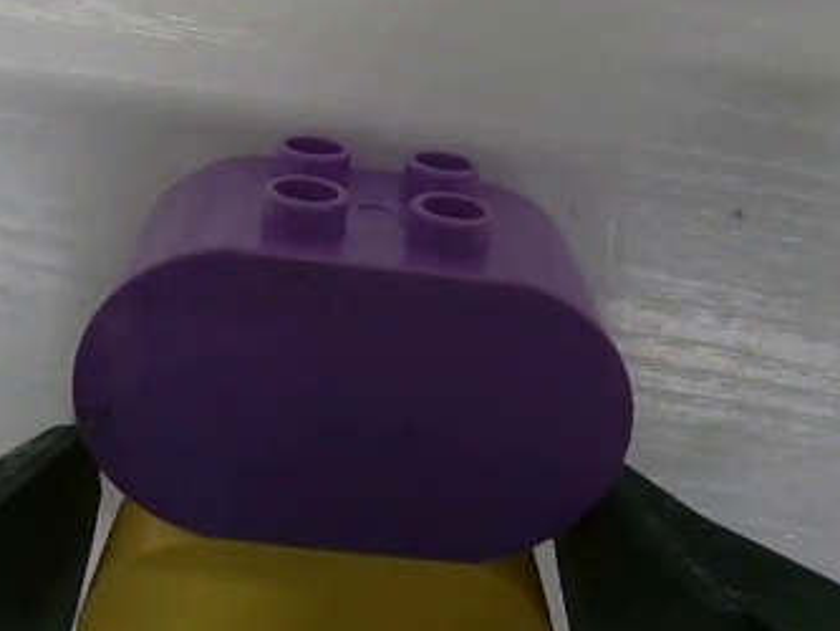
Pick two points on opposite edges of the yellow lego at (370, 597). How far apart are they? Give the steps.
Real span ≈ 5.8 cm
Edges: (97, 569), (548, 616)
Span in pixels = sqrt((548 - 97)^2 + (616 - 569)^2) = 453 px
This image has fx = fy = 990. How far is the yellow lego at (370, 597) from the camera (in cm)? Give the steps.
Distance from the camera = focal length * real span / span in pixels = 990 * 5.8 / 453 = 12.7 cm
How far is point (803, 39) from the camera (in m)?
0.122
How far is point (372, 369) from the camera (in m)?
0.106
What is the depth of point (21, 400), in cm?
14.7
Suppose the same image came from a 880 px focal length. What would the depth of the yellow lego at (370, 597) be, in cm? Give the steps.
Distance from the camera = focal length * real span / span in pixels = 880 * 5.8 / 453 = 11.3 cm
